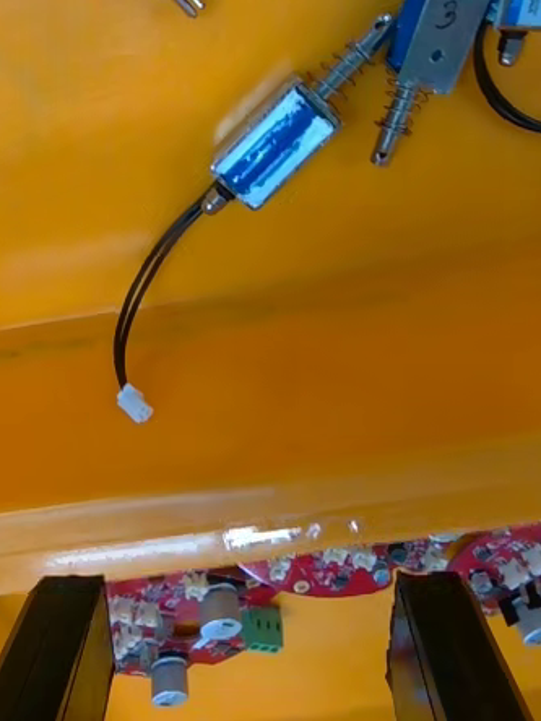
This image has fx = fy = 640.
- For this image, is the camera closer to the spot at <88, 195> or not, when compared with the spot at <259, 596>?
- Yes.
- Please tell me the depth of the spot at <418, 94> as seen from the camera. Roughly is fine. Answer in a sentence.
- The range from the camera to the spot at <418, 94> is 15 centimetres.
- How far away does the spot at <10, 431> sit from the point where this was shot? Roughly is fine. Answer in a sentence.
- From the viewpoint of this photo, the spot at <10, 431> is 16 centimetres away.
